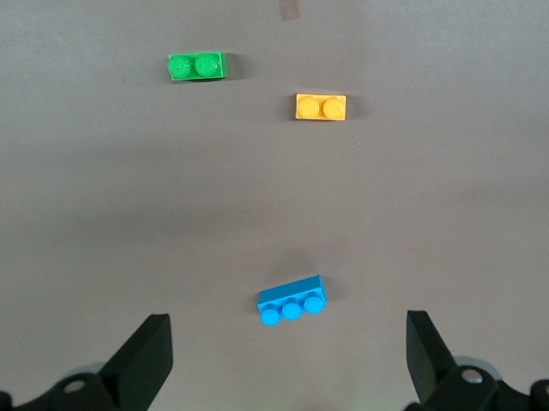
Prompt: Relative to the green brick near <197, 65>, is a leftward gripper move in the camera view a move away from or toward it?
Response: Toward

Prompt: Cropping steadily from the right border, which object starts losing pixels first: the yellow block near <316, 108> or the green brick near <197, 65>?
Response: The yellow block

